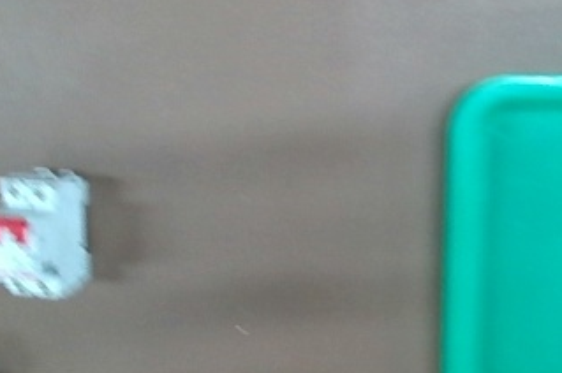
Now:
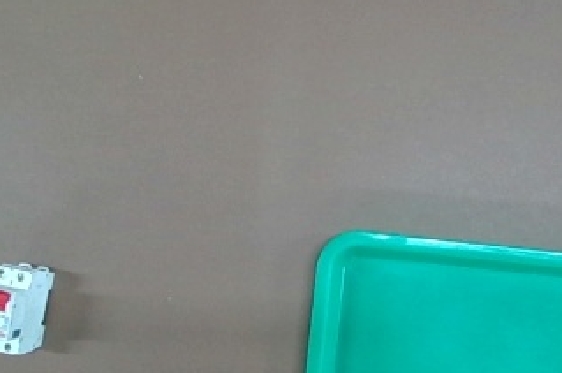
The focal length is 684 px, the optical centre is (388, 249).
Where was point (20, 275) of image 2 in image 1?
[38, 192]
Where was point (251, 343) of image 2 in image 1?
[363, 248]
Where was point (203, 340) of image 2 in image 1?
[298, 249]
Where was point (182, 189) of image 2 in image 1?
[239, 39]
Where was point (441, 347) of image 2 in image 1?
out of view
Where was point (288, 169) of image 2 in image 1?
out of view
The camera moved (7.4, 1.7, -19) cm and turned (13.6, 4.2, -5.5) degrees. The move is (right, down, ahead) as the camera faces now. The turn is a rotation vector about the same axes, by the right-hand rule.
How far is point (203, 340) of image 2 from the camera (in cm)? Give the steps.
Same point in image 1: (298, 249)
Lens distortion: small
With the camera's turn undone = (298, 249) rotated by (-13.6, -4.2, 5.5) degrees = (235, 404)
Disparity in y = 404 − 340 = 64 px
Pixels from centre = 404 − 249 = 155 px
Depth = (focal length × move down − pixels from centre × move ahead) ÷ disparity = (684 × 1.7 − 155 × (-19)) ÷ 64 = (1162.8 − (-2945)) ÷ 64 = 4107.8 ÷ 64 = 64.2 cm
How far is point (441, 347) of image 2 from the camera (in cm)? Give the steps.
Same point in image 1: out of view, so can't triangulate
Depth ≈ 65.1 cm
